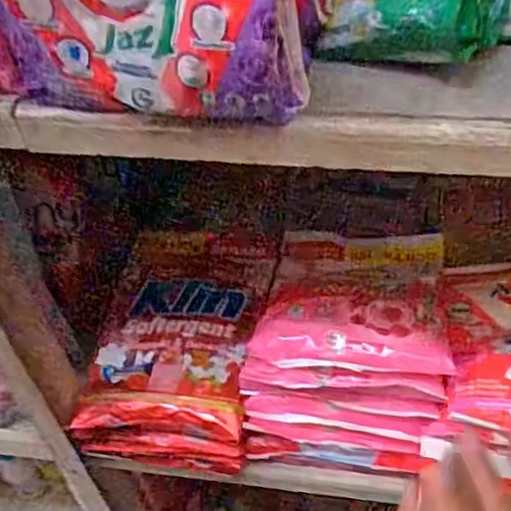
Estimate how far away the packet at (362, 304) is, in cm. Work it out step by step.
Opposite edges: (246, 348), (450, 348)
Actual span ≈ 18.5 cm
Span in pixels = 450 - 246 = 204 px
Focal length ≈ 650 px
Distance from the camera = focal length × actual span / span in pixels = 650 × 18.5 / 204 = 58.9 cm
